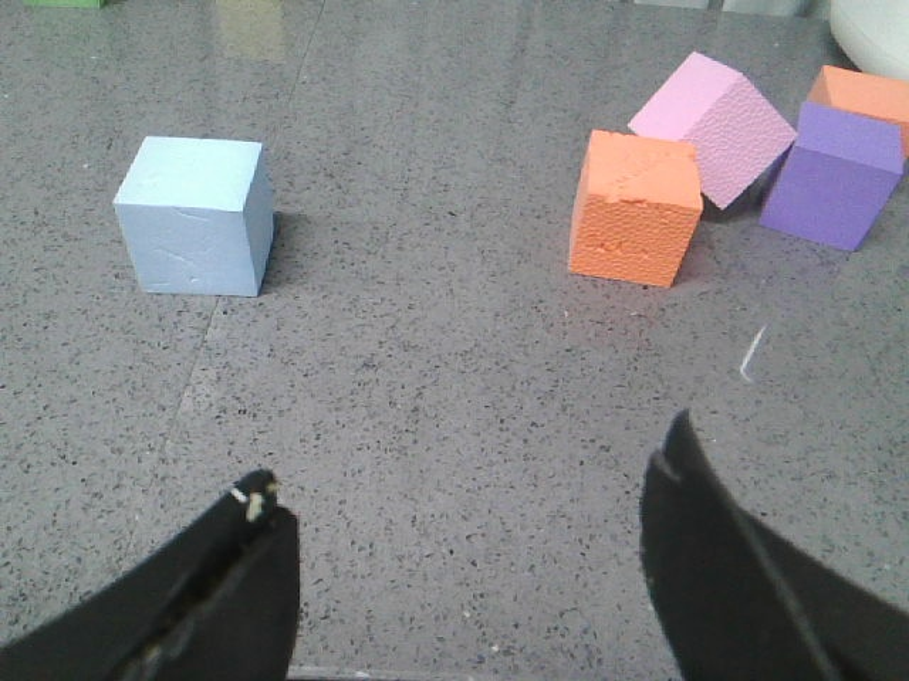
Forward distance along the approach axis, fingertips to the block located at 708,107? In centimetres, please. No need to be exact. approx. 32 cm
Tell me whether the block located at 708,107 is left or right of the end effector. right
